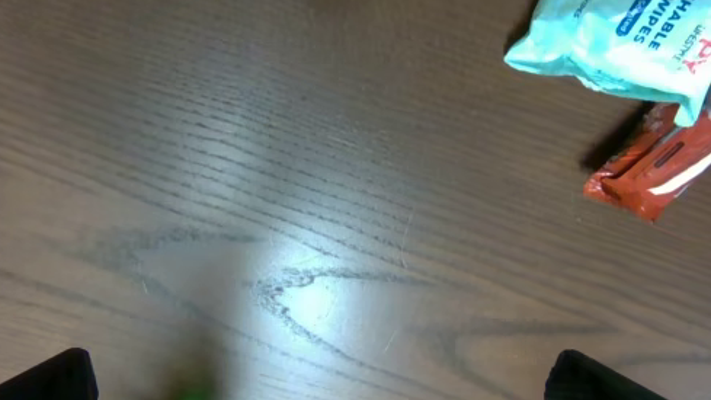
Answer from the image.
Estimate depth: the spot at pixel (476, 281). Answer: ~27.8 centimeters
distance from camera to the spot at pixel (220, 133)? Answer: ~23.5 centimeters
What's the depth to the spot at pixel (26, 5)? Answer: ~20.5 centimeters
